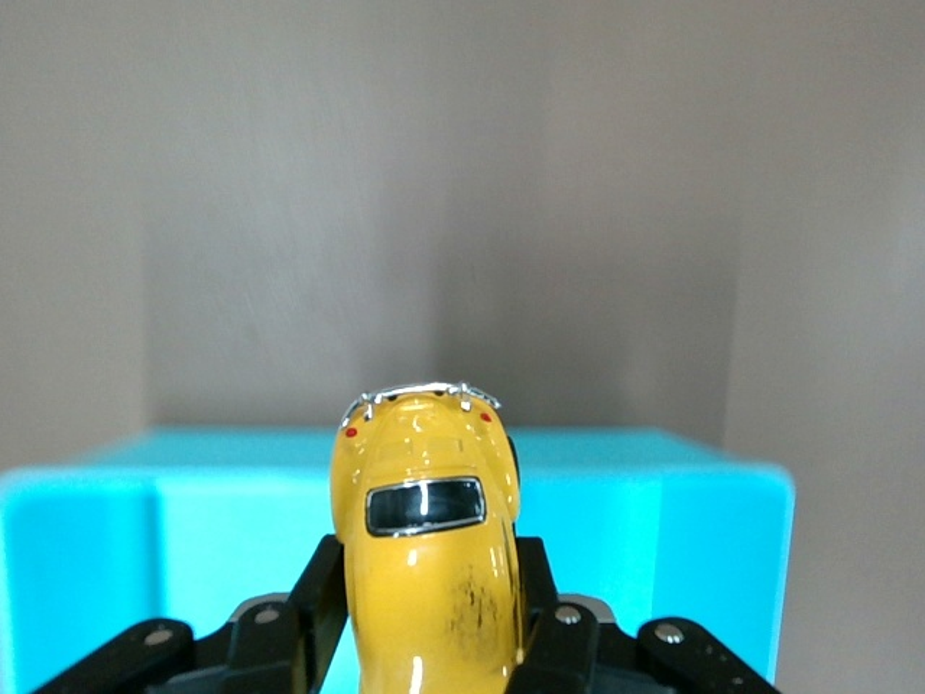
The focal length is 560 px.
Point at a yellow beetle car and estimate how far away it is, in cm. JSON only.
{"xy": [425, 485], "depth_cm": 12.6}
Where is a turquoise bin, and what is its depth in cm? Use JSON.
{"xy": [181, 524], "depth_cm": 30.5}
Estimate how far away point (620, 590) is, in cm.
34.6
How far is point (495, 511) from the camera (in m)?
0.128
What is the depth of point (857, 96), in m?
0.324
